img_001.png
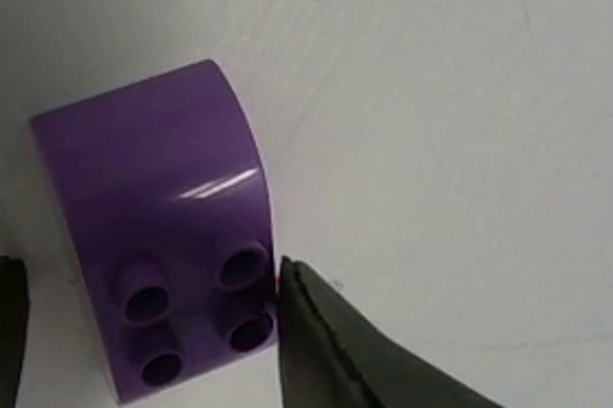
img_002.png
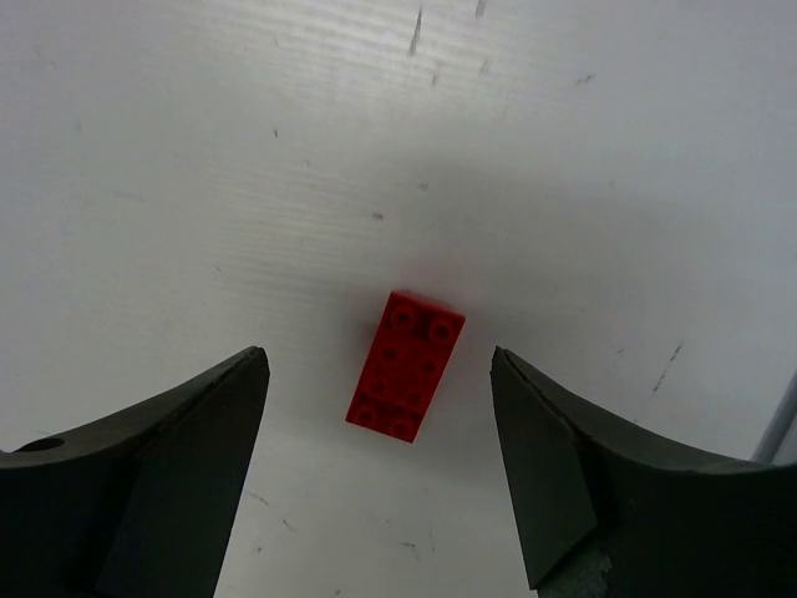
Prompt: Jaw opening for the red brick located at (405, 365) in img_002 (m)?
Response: 0.031 m or so.

